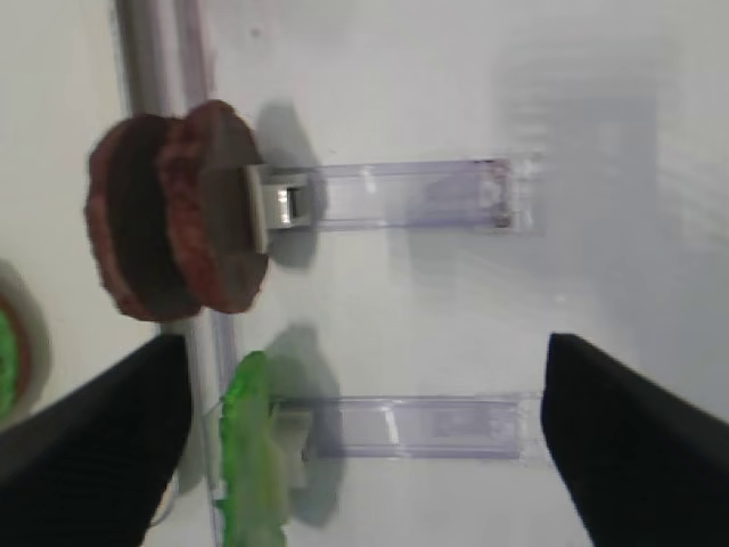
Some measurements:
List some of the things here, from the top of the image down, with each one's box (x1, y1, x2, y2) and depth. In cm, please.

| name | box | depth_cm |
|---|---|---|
| brown round cookie toy | [157, 100, 268, 313] | 20.6 |
| brown round cookie toy | [84, 115, 200, 321] | 21.4 |
| clear plastic strip | [308, 160, 533, 231] | 28.1 |
| brown round cookie toy | [0, 294, 32, 419] | 29.8 |
| green round object | [0, 309, 21, 418] | 29.6 |
| green plastic toy | [218, 352, 288, 547] | 23.7 |
| clear plastic strip | [280, 397, 533, 459] | 30.2 |

